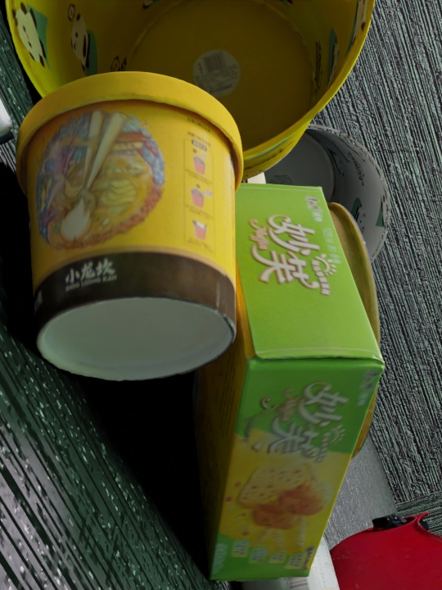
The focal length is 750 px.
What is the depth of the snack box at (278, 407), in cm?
47.1
